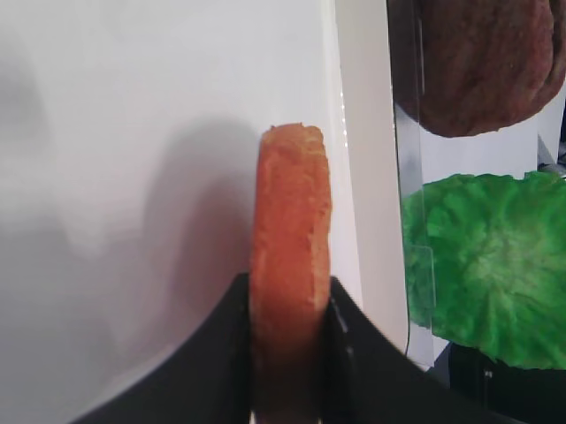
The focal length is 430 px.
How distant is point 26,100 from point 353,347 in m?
0.11

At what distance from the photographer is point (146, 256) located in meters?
0.15

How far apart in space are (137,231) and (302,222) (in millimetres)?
78

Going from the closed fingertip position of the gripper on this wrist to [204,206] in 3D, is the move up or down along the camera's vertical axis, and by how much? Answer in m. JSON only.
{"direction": "up", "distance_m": 0.023}

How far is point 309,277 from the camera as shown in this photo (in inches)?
3.48

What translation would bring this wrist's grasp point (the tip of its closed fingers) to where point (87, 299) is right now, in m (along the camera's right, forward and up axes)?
(-0.062, 0.014, -0.005)

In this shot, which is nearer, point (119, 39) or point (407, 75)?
point (119, 39)

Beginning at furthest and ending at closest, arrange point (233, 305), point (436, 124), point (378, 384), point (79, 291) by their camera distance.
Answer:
point (436, 124)
point (79, 291)
point (233, 305)
point (378, 384)

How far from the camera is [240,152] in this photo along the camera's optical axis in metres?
0.18

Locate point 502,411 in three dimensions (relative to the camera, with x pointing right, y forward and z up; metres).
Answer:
(0.206, 0.412, -0.207)

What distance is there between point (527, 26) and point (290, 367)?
0.567 ft

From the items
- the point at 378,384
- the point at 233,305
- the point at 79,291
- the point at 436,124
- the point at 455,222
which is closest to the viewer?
the point at 378,384

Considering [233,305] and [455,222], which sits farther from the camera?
[455,222]

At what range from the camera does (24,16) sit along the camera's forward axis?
4.61 inches

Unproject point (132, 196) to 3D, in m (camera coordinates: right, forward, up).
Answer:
(-0.050, 0.143, -0.001)

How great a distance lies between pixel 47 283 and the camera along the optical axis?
126mm

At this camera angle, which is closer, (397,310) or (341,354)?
(341,354)

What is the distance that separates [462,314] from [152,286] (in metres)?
0.20

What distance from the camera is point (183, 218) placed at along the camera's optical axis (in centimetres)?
15.8

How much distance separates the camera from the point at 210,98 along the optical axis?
16.3 centimetres

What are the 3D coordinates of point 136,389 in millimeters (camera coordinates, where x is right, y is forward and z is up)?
(-23, 67, -30)

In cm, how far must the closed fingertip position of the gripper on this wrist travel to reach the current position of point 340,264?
11.9

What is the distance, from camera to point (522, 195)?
0.24 meters

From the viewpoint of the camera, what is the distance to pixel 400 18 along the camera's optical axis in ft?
0.72

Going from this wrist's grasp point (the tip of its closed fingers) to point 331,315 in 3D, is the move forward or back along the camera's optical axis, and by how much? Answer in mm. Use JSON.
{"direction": "back", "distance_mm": 28}

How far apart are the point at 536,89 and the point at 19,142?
20.0 centimetres

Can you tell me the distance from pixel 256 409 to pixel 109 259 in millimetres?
73
